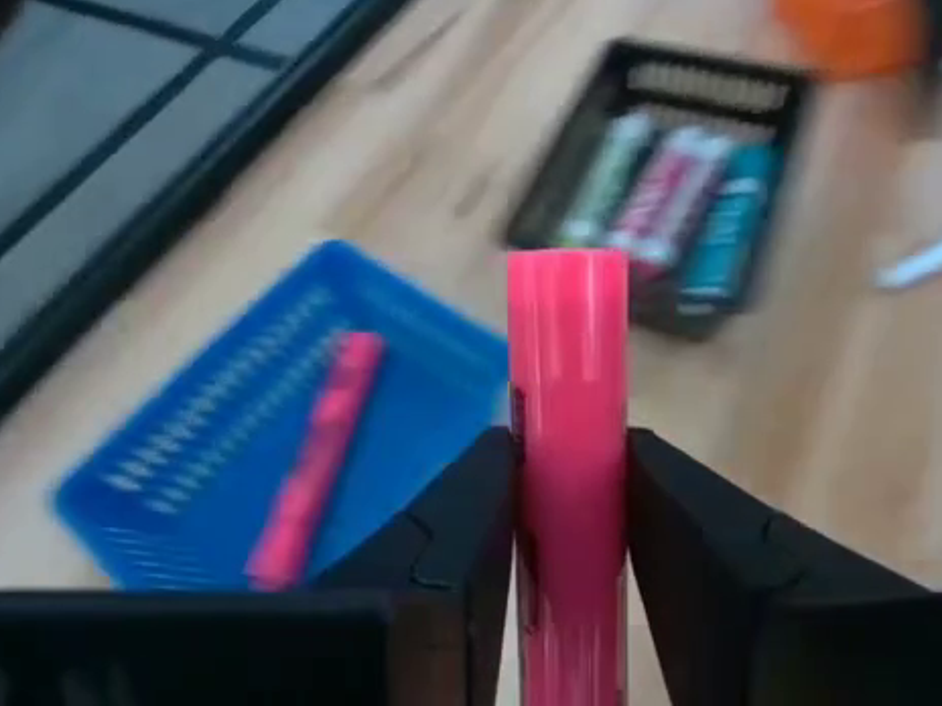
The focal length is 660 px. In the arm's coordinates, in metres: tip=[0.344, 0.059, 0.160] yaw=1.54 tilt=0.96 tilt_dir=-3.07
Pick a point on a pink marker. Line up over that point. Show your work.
Pink marker: at (567, 362)
Spot straight below the gripper: (572, 462)
Offset right in the image ~ 0.002 m
Offset up in the image ~ 0.004 m
Image right, in the arm's axes = (cos(yaw), sin(yaw)) = (cos(1.54), sin(1.54)) = (0.031, 1.000)
Image up, in the arm's axes = (-sin(yaw), cos(yaw)) = (-1.000, 0.031)
Move = offset right * image right + offset up * image up = 0.002 * (0.031, 1.000) + 0.004 * (-1.000, 0.031) = (-0.004, 0.002) m
New position = tip + move = (0.344, 0.059) + (-0.004, 0.002) = (0.340, 0.061) m
Distance to move = sqrt((-0.004)**2 + 0.002**2) = 0.004 m
Lined up already (within 0.02 m)? 0.004 < 0.02, so yes
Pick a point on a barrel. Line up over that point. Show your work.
Barrel: at (567, 524)
Spot straight below the gripper: (572, 462)
Offset right in the image ~ -0.001 m
Offset up in the image ~ -0.014 m
Image right, in the arm's axes = (cos(yaw), sin(yaw)) = (cos(1.54), sin(1.54)) = (0.031, 1.000)
Image up, in the arm's axes = (-sin(yaw), cos(yaw)) = (-1.000, 0.031)
Move = offset right * image right + offset up * image up = -0.001 * (0.031, 1.000) + (-0.014) * (-1.000, 0.031) = (0.014, -0.001) m
New position = tip + move = (0.344, 0.059) + (0.014, -0.001) = (0.358, 0.058) m
Distance to move = sqrt(0.014**2 + (-0.001)**2) = 0.014 m
Lined up already (within 0.02 m)? 0.014 < 0.02, so yes
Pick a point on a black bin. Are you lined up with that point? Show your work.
Black bin: at (670, 169)
Spot straight below the gripper: (572, 462)
Offset right in the image ~ 0.054 m
Offset up in the image ~ 0.227 m
Image right, in the arm's axes = (cos(yaw), sin(yaw)) = (cos(1.54), sin(1.54)) = (0.031, 1.000)
Image up, in the arm's axes = (-sin(yaw), cos(yaw)) = (-1.000, 0.031)
Move = offset right * image right + offset up * image up = 0.054 * (0.031, 1.000) + 0.227 * (-1.000, 0.031) = (-0.225, 0.061) m
New position = tip + move = (0.344, 0.059) + (-0.225, 0.061) = (0.119, 0.120) m
Distance to move = sqrt((-0.225)**2 + 0.061**2) = 0.233 m
Lined up (within 0.02 m)? 0.233 >= 0.02, so no
